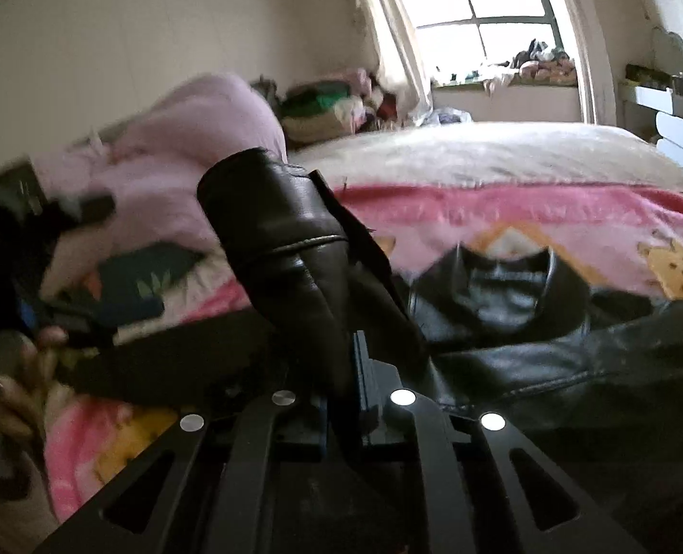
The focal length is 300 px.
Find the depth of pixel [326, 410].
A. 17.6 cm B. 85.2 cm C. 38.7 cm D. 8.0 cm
D
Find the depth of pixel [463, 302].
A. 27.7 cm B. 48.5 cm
A
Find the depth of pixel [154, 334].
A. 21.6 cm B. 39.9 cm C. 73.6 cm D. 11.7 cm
B
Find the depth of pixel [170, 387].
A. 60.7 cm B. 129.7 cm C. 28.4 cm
C
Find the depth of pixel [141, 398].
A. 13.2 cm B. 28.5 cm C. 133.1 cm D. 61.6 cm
B
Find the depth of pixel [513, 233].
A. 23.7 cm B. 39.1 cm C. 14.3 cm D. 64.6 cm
B
